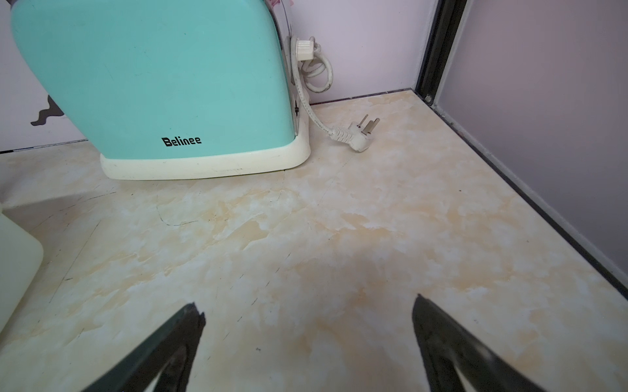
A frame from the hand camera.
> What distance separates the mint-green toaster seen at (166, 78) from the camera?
0.212 m
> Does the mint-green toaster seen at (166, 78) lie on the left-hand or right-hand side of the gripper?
Left
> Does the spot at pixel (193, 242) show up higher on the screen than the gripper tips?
Yes
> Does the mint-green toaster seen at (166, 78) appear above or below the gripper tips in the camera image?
Above
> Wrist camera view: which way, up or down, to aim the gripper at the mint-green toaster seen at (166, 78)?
Up
